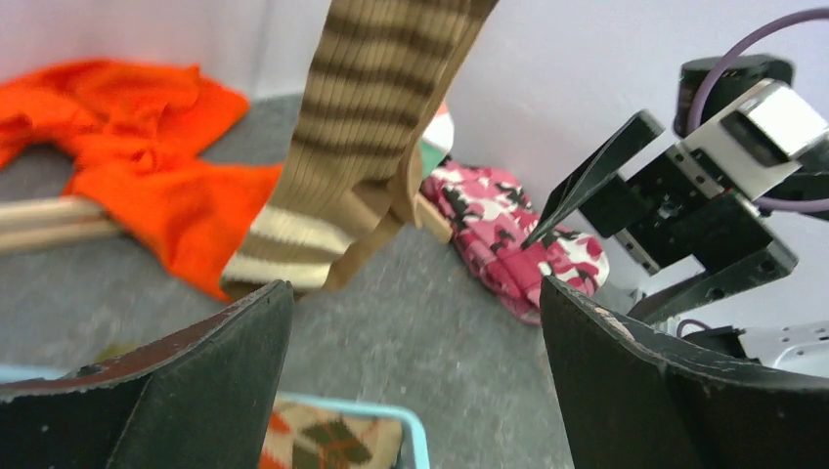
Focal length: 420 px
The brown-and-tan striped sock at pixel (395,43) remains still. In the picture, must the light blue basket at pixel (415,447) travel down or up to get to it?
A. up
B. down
A
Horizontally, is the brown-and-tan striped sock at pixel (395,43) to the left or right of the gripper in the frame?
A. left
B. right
A
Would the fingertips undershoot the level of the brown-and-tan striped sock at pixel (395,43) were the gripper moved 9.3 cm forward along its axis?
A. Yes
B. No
A
